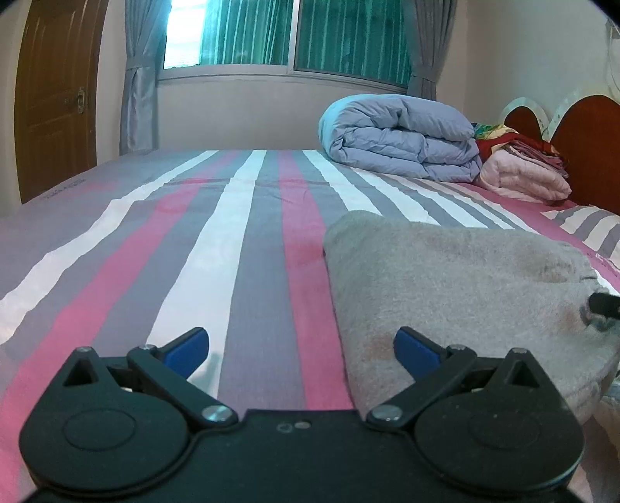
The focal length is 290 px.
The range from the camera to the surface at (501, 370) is 2.8 in.
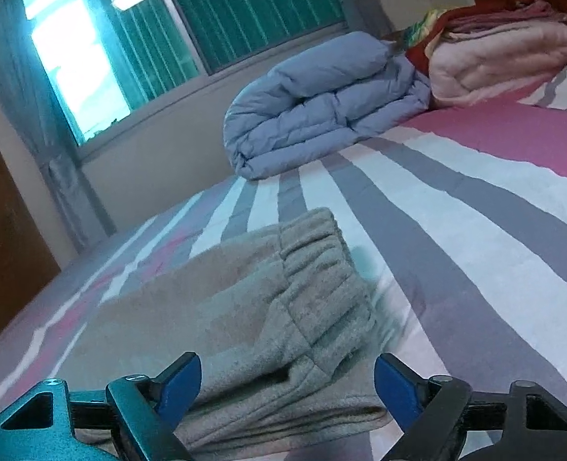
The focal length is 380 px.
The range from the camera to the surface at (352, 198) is 19.0 in.
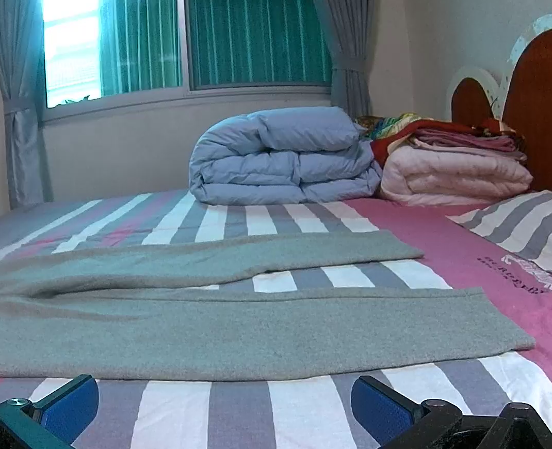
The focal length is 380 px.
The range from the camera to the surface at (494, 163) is 39.0 in.
